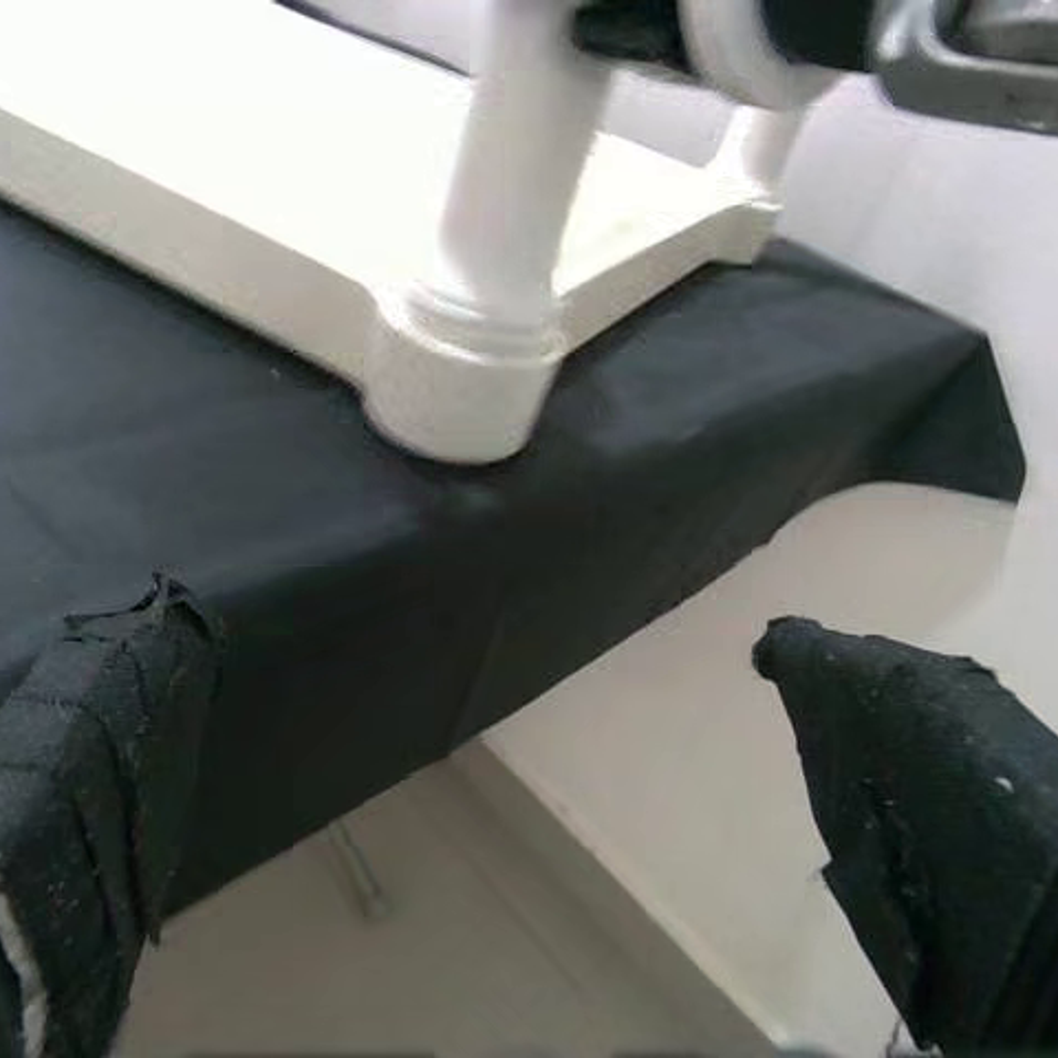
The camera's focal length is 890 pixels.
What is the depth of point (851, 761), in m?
0.088
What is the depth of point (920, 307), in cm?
50.0
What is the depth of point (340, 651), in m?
0.212
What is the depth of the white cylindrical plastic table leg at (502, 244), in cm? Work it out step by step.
Real span ≈ 10.4 cm
Endpoints: (429, 454), (572, 46)
Span in the image = √((572 − 429)² + (454 − 46)²) = 432 px
Distance from the camera = focal length × real span / span in the image = 890 × 10.4 / 432 = 21.4 cm
